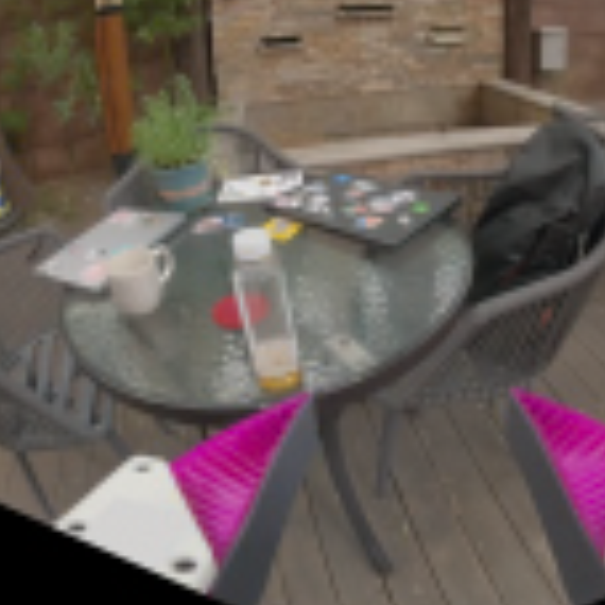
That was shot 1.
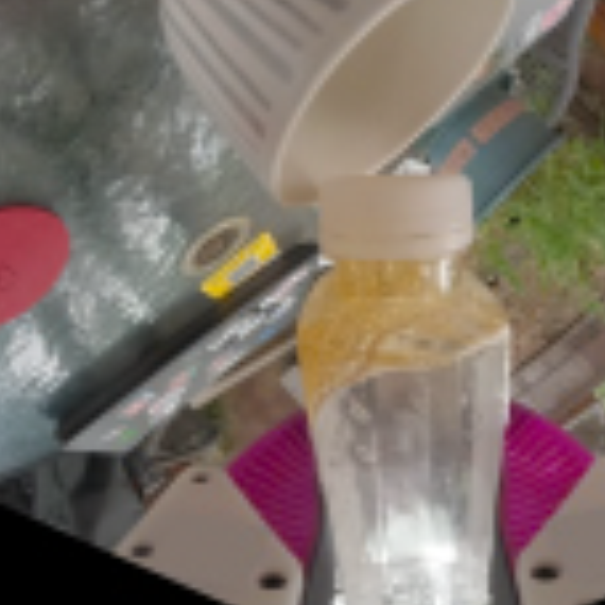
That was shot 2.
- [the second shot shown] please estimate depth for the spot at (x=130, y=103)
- 17 cm
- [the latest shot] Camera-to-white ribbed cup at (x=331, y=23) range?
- 9 cm
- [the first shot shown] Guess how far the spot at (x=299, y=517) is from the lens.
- 126 cm
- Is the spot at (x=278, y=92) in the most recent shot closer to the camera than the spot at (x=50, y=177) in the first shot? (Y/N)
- Y
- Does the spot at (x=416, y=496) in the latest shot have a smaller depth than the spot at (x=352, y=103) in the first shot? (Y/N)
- Y
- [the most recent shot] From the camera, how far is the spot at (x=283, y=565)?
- 8 cm
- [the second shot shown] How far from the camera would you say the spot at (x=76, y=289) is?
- 26 cm
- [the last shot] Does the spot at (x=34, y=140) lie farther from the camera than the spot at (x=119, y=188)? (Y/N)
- N
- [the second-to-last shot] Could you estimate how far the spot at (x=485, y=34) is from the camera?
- 326 cm
